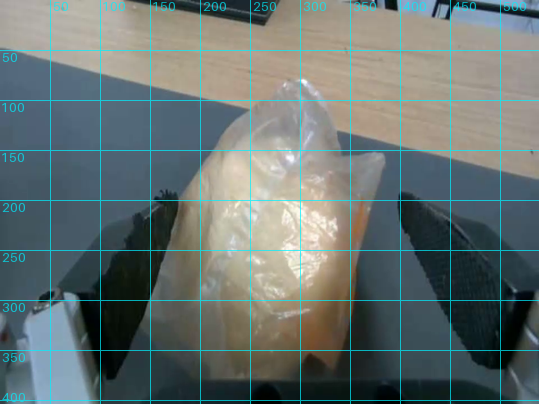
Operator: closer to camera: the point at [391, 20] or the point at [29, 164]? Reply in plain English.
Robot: In this photo, of the point at [391, 20] and the point at [29, 164], the one closer to the camera is the point at [29, 164].
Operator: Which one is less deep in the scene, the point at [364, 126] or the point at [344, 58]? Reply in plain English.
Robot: Between the point at [344, 58] and the point at [364, 126], the nearer to the camera turns out to be the point at [364, 126].
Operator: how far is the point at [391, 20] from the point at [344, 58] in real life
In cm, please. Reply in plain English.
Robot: From the point at [344, 58] to the point at [391, 20] it is 12.3 centimeters.
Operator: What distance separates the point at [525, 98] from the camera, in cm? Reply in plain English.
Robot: In camera coordinates, the point at [525, 98] has a depth of 25.2 centimeters.
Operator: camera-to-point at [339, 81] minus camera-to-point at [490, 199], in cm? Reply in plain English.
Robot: The difference in camera distance, the point at [339, 81] minus the point at [490, 199], is 8.0 centimeters.
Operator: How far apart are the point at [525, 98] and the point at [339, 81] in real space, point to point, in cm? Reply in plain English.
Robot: The segment joining the point at [525, 98] and the point at [339, 81] has a length of 17.3 centimeters.
